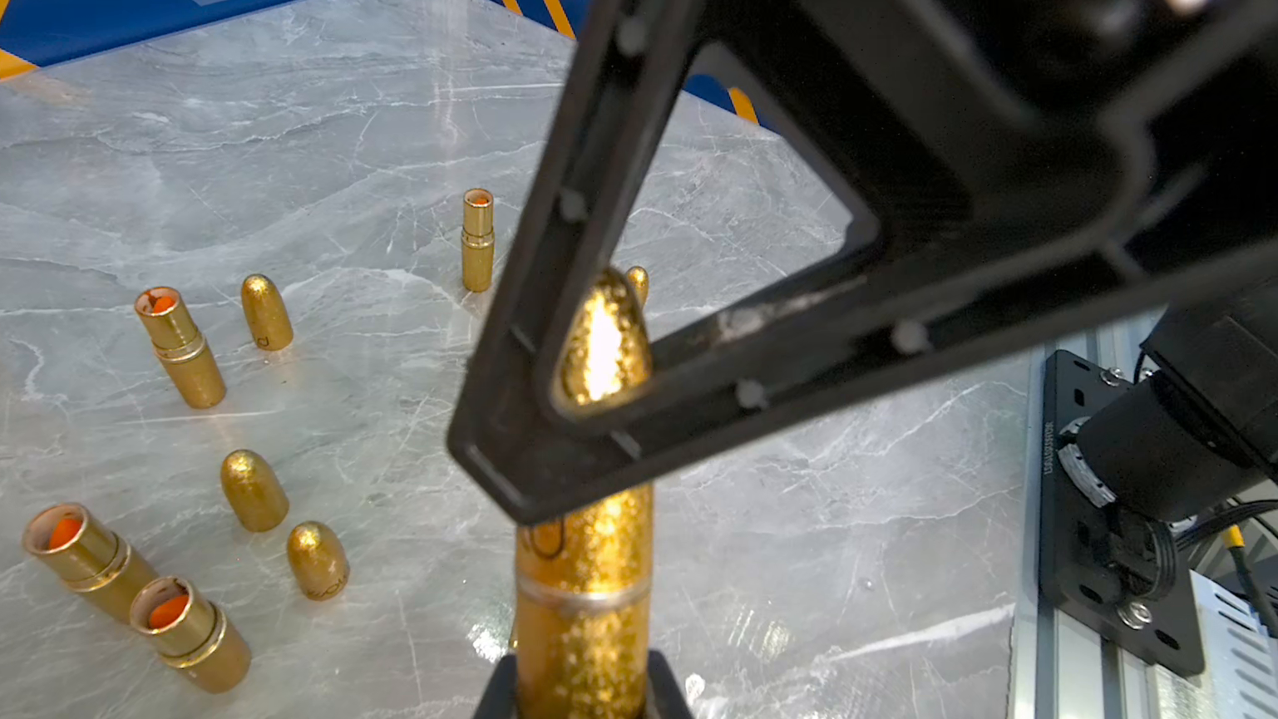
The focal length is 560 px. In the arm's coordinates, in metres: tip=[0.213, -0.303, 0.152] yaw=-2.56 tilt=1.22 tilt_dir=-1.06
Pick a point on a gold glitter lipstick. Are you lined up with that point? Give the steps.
Gold glitter lipstick: pixel (584, 654)
Going straight down, the gripper lands at: (584, 679)
Error right in the picture ≈ -0.004 m
Error up in the picture ≈ -0.003 m
Picture right, in the arm's axes = (cos(yaw), sin(yaw)) = (cos(-2.56), sin(-2.56)) = (-0.836, -0.549)
Picture up, in the arm's axes = (-sin(yaw), cos(yaw)) = (0.549, -0.836)
Move = error right × picture right + error up × picture up = -0.004 × (-0.836, -0.549) + (-0.003) × (0.549, -0.836) = (0.002, 0.005) m
Goal = tip + move = (0.213, -0.303) + (0.002, 0.005) = (0.215, -0.298) m
Length of the move = √(0.002² + 0.005²) = 0.005 m
Lined up (within 0.02 m)? 0.005 < 0.02, so yes
